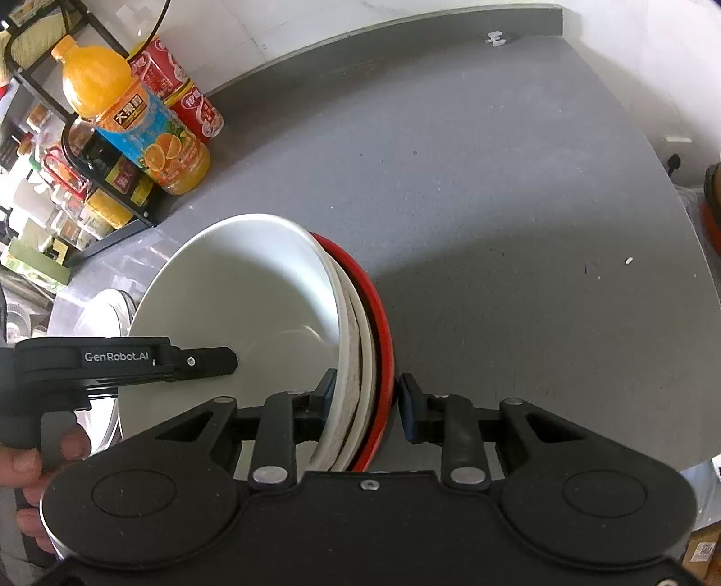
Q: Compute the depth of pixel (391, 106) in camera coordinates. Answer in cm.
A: 32 centimeters, roughly.
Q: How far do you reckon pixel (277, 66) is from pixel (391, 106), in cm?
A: About 20 centimeters, straight-line.
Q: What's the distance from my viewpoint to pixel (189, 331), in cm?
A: The depth is 18 centimeters.
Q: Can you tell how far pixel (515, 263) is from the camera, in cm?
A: About 21 centimeters from the camera.
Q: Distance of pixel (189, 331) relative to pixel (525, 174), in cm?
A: Estimated: 27 centimeters.
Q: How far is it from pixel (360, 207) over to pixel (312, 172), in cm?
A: I'd say 8 centimeters.
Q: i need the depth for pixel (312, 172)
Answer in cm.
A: It's roughly 31 centimeters from the lens.
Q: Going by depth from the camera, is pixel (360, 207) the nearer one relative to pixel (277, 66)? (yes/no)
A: Yes.
